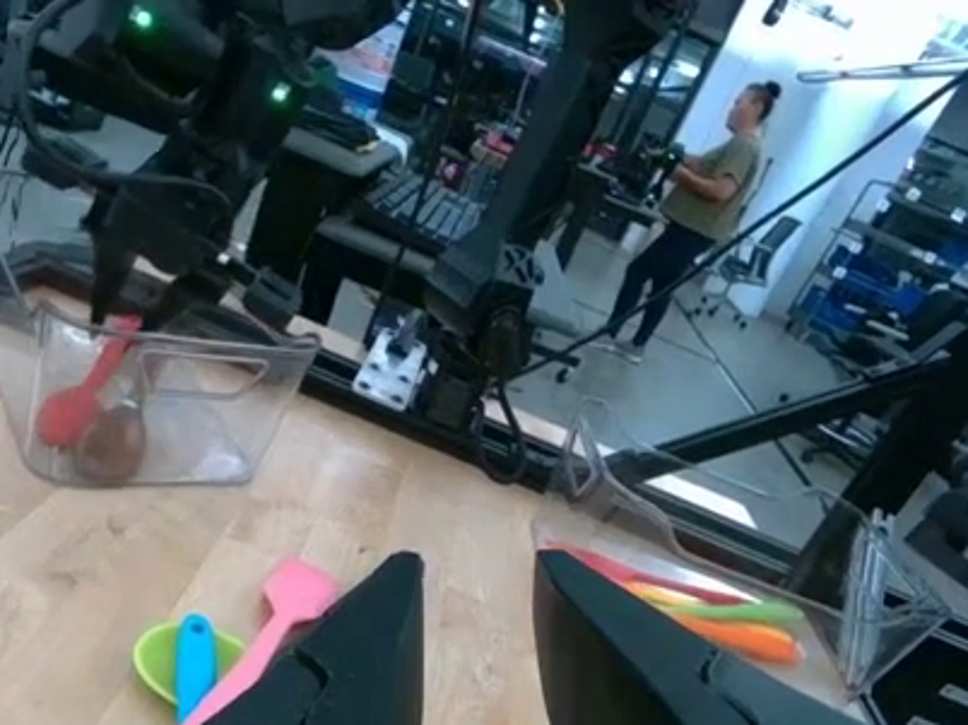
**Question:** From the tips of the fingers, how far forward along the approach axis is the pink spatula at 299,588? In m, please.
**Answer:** 0.286m

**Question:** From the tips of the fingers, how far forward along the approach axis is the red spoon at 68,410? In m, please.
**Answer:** 0.309m

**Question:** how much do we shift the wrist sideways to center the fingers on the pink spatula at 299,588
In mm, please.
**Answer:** Left 67mm

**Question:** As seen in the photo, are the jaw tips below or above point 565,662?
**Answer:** Above

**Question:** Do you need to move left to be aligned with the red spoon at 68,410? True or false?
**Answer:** True

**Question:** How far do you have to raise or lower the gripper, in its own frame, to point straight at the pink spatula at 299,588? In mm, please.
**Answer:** Down 171mm

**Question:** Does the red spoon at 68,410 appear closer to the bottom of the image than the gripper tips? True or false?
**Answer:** False

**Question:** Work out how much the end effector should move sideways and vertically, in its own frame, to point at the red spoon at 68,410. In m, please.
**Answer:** Left 0.192m, then down 0.074m

